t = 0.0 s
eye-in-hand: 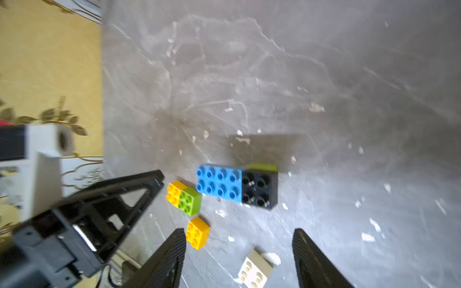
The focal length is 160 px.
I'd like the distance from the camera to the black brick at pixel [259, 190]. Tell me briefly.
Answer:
Estimated at 15.2 cm.
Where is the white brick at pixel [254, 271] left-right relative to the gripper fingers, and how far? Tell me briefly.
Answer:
Looks like 2.2 cm to the right.
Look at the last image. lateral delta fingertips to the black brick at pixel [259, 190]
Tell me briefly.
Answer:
Probably 2.2 cm to the right.
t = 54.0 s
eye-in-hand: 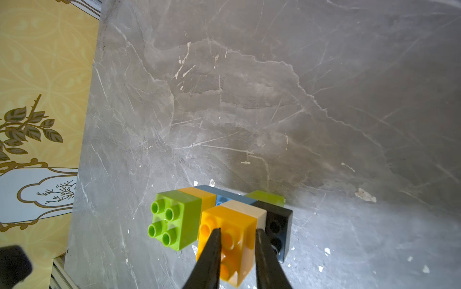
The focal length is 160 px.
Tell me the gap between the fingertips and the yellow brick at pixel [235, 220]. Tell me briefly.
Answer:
I'd put it at 1.3 cm.
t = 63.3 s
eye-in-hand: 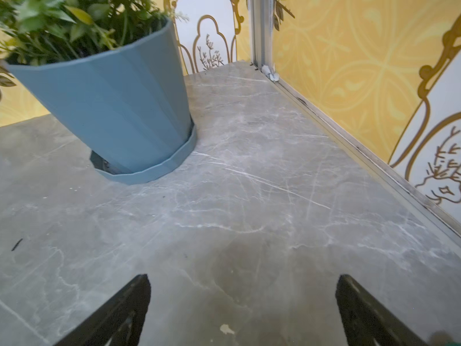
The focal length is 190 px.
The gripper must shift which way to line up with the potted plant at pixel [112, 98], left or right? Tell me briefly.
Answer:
Should be left.
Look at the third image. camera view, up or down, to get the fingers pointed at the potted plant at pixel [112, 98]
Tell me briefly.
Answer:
Up in the wrist-cam view.
